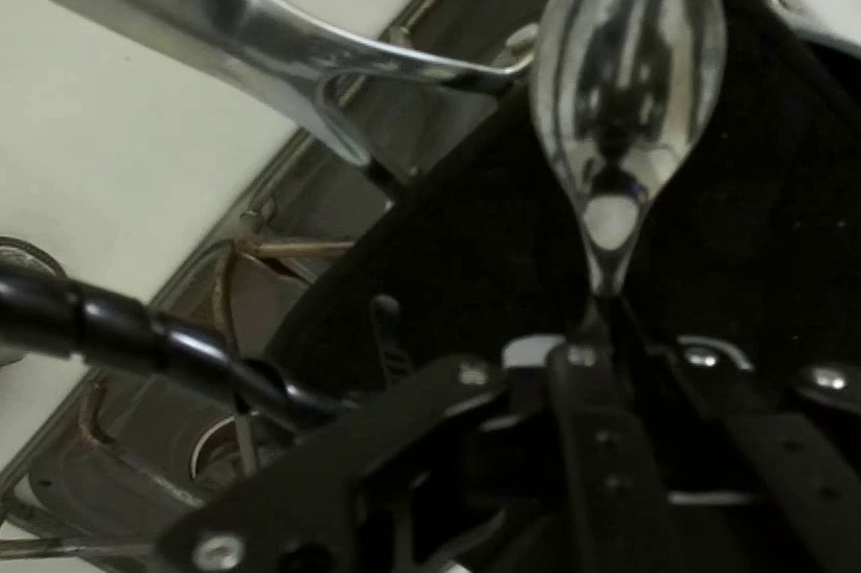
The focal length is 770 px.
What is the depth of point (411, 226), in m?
0.20
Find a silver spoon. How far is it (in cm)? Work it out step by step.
Pixel: (629, 50)
Endpoints: (533, 63), (694, 144)
Size in the image = sqrt((694 - 533)^2 + (144 - 63)^2) = 180 px
Real size: about 3.4 cm
Depth = focal length * real size / size in the image = 770 * 3.4 / 180 = 14.5 cm
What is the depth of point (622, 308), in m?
0.15
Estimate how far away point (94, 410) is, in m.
0.36
